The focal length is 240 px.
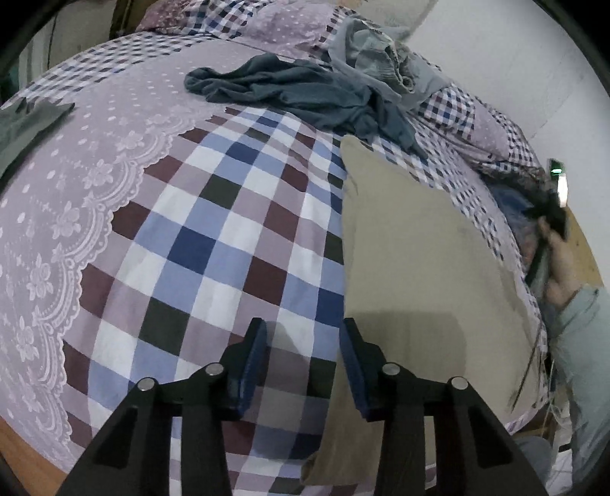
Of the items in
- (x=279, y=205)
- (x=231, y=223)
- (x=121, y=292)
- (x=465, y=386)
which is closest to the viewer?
(x=465, y=386)

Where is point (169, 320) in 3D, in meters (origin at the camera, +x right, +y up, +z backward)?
(-0.070, -0.030, -0.110)

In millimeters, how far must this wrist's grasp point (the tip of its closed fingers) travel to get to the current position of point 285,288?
28

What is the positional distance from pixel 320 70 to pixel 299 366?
1.297ft

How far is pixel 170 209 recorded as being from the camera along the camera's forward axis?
0.431 ft

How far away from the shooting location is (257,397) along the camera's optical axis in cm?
11.4

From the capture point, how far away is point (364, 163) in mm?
273

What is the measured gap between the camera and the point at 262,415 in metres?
0.111

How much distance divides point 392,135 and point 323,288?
14.99 inches

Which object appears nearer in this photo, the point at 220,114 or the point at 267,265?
the point at 267,265

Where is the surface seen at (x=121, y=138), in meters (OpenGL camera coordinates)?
(-0.147, 0.103, -0.129)

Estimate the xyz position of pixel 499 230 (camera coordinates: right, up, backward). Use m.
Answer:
(0.631, 0.110, -0.539)

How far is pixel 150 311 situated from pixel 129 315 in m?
0.013

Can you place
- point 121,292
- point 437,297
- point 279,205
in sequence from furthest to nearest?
point 437,297
point 279,205
point 121,292

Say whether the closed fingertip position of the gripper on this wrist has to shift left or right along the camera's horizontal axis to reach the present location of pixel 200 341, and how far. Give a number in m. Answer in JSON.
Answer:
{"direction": "left", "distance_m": 0.053}

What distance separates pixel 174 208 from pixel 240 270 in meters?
0.060

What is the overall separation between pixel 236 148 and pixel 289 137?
0.086 m

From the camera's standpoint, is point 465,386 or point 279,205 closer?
point 465,386

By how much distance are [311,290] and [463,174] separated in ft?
2.537

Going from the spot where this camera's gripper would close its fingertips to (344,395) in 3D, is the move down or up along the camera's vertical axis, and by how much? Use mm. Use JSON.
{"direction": "down", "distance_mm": 47}

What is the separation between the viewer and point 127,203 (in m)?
0.118

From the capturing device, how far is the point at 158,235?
0.402 ft

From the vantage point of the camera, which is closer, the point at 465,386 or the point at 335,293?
the point at 465,386

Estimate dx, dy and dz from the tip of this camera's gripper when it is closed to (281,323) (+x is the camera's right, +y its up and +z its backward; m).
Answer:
(-0.011, 0.000, -0.007)

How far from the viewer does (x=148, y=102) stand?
173 millimetres

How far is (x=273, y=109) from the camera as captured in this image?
0.863 ft

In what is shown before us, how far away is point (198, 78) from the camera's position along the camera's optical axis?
22.0 centimetres
